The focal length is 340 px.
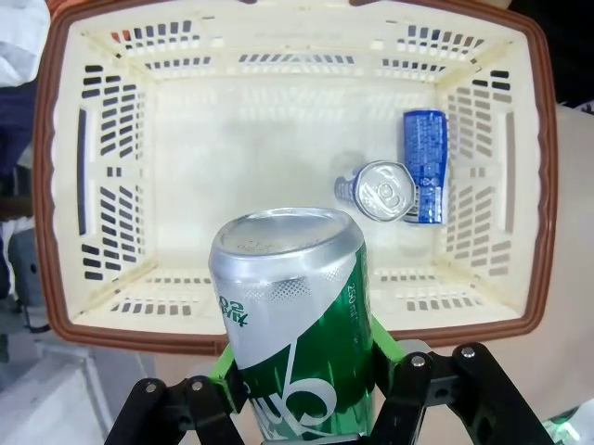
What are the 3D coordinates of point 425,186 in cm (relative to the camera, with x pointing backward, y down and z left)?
(-35.4, -4.6, -14.2)

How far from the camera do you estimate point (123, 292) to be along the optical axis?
0.303m

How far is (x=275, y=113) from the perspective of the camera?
0.387 metres

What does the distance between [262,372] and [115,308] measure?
8.32 inches

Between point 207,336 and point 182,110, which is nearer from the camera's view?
point 207,336

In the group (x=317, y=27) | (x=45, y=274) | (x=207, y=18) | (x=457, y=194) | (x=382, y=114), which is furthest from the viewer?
(x=382, y=114)

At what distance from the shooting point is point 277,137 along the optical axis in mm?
391

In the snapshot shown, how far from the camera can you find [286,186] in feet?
1.308

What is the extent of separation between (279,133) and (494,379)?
353mm

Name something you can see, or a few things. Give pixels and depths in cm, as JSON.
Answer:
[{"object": "blue-and-white can", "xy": [424, 166], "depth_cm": 35.1}, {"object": "silver-topped can", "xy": [381, 189], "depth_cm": 27.1}, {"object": "green metal can", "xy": [294, 315], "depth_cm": 9.8}]

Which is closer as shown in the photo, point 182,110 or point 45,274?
point 45,274

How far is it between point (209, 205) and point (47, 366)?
157.0 cm

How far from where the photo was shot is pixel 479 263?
0.307m

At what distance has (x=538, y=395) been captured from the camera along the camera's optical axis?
0.461 m

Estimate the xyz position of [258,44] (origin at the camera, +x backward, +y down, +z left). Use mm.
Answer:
(-287, -174, 37)

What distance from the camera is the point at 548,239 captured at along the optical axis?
0.684ft

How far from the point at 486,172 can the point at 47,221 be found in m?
0.381

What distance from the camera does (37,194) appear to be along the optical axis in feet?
0.622
